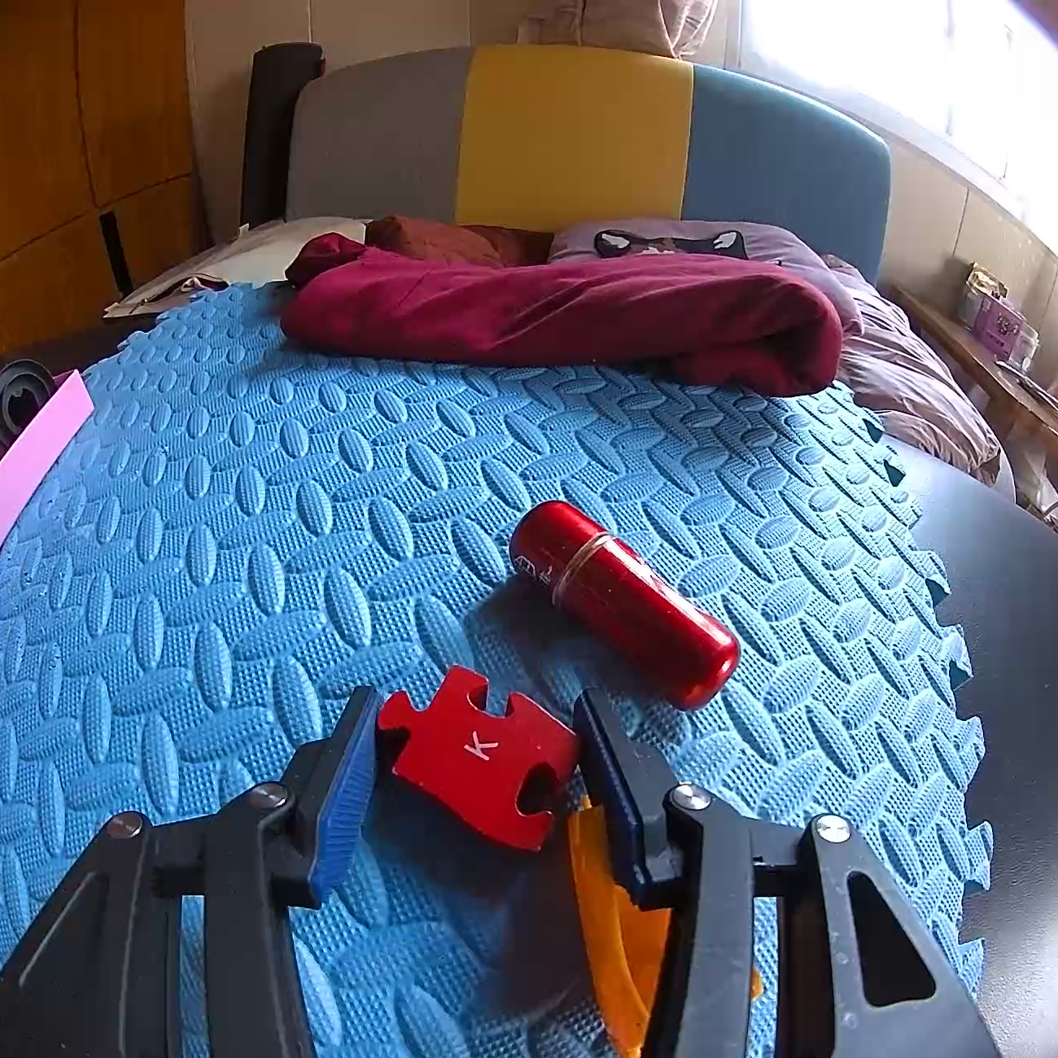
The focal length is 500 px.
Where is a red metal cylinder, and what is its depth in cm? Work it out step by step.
Location: (620, 603)
Edges: (595, 636), (651, 569)
Size in pixels = √((651 - 595)² + (636 - 569)²) = 87 px
True size ≈ 2.3 cm
Depth = focal length · true size / size in pixels = 500 · 2.3 / 87 = 13.2 cm
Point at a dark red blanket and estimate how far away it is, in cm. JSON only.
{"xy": [571, 318], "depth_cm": 22.4}
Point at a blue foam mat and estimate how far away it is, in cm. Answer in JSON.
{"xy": [246, 570], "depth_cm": 15.6}
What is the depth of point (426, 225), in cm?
47.4
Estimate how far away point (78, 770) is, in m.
0.105
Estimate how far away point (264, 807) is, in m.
0.071
